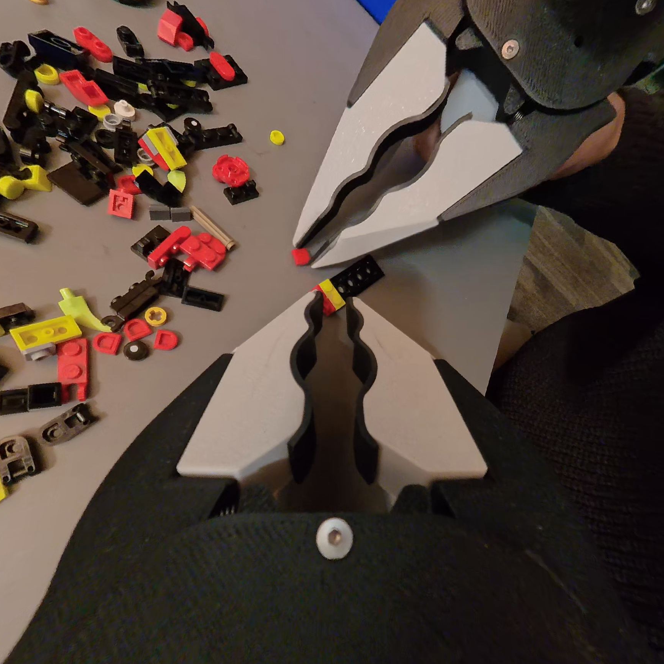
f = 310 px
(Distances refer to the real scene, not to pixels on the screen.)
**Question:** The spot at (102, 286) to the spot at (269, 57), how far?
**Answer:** 181 mm

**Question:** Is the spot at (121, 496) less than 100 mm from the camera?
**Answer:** yep

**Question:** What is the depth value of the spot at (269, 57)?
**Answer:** 196 mm

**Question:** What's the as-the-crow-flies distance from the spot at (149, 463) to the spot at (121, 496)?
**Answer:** 7 mm

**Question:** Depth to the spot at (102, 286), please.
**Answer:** 124 mm

